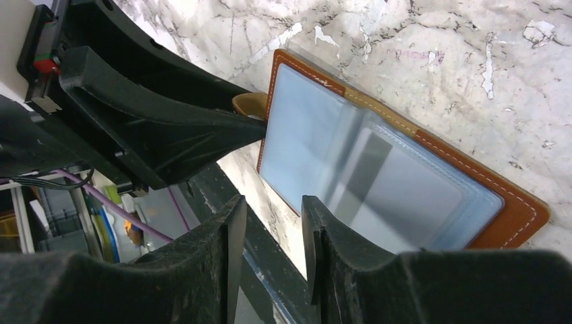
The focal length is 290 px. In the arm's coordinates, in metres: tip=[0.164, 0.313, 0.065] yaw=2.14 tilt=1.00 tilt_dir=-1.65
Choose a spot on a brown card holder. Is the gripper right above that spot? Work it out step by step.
Brown card holder: at (523, 216)
Where the gripper would land: (332, 179)
Gap right in the image: about 0.089 m
Gap up in the image: about 0.012 m (measured in the arm's xy plane; from this camera angle, the point appears below the landing spot)
Image right, in the arm's axes = (cos(yaw), sin(yaw)) = (cos(2.14), sin(2.14)) = (-0.539, 0.842)
Image up, in the arm's axes = (-sin(yaw), cos(yaw)) = (-0.842, -0.539)
Move = gap right * image right + gap up * image up = 0.089 * (-0.539, 0.842) + 0.012 * (-0.842, -0.539) = (-0.058, 0.068) m
Target = tip + move = (0.164, 0.313) + (-0.058, 0.068) = (0.106, 0.381) m
Distance to move = sqrt((-0.058)^2 + 0.068^2) = 0.089 m
Lined up (within 0.02 m)? 0.089 >= 0.02, so no
